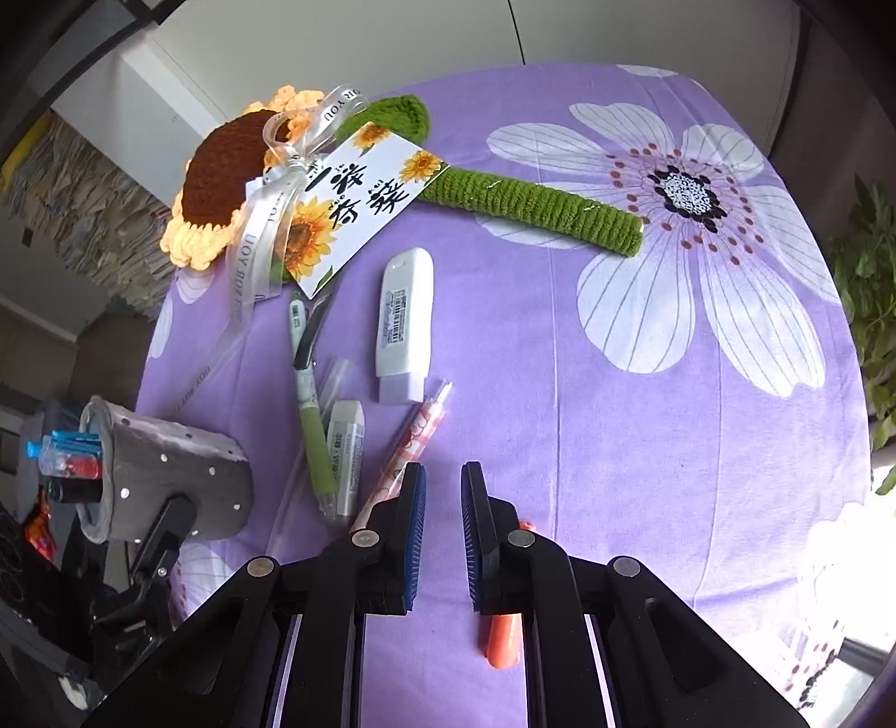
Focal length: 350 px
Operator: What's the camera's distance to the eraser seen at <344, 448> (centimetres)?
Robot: 16 cm.
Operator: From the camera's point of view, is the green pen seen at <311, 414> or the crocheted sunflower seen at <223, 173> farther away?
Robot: The crocheted sunflower.
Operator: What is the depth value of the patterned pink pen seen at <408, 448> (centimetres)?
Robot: 15 cm.
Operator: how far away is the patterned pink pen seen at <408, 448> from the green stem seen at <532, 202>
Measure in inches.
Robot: 5 in.
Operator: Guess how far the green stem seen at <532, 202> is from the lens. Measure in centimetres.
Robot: 15 cm.
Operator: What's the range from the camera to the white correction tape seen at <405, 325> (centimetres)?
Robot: 15 cm.
